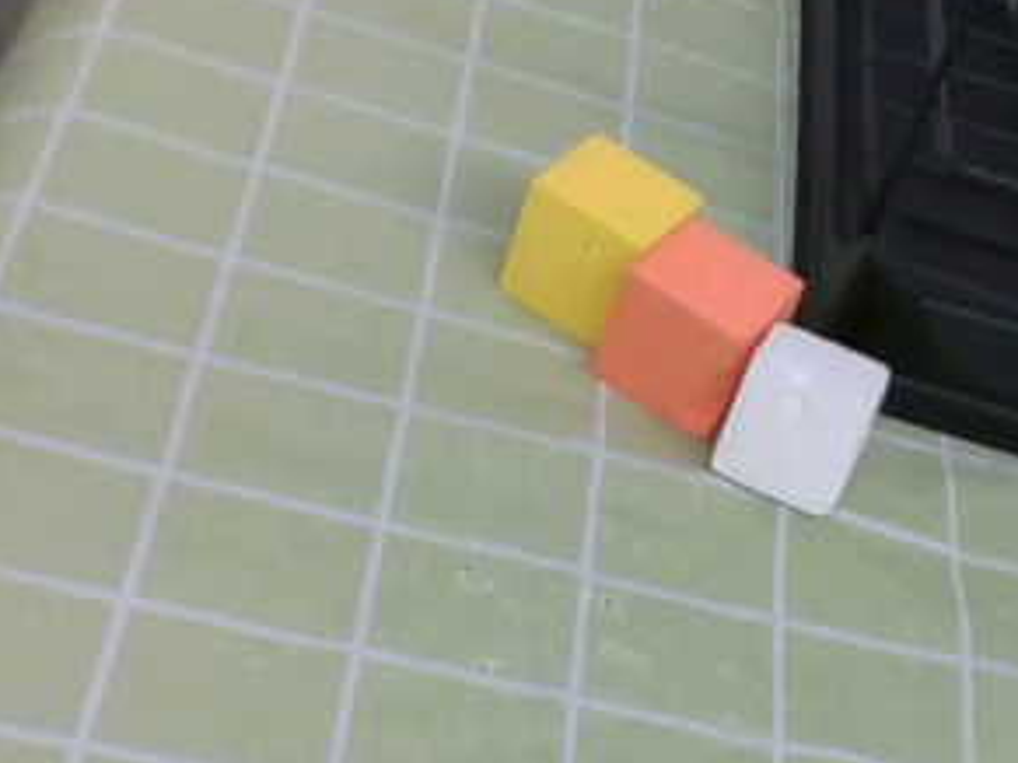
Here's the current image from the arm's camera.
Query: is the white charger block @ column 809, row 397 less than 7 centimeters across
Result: Yes.
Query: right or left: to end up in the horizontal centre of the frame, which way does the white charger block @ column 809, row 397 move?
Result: Left.
